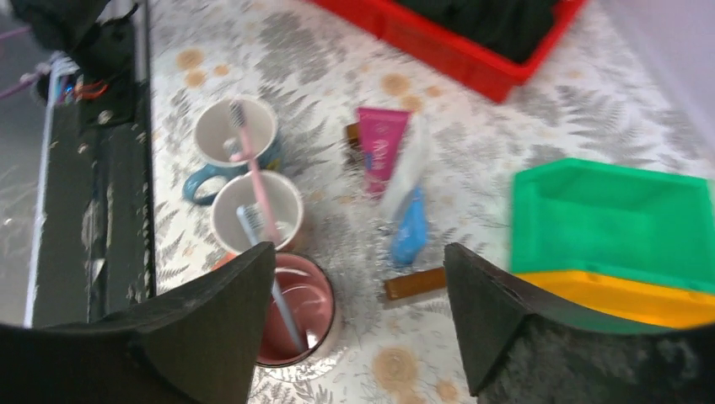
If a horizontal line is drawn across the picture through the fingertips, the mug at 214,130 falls above it.
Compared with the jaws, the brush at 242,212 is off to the left.
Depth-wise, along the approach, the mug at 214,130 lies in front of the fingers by 22.1 cm.
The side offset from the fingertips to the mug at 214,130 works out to 15.2 cm to the left.
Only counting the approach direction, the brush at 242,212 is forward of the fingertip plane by 12.8 cm.
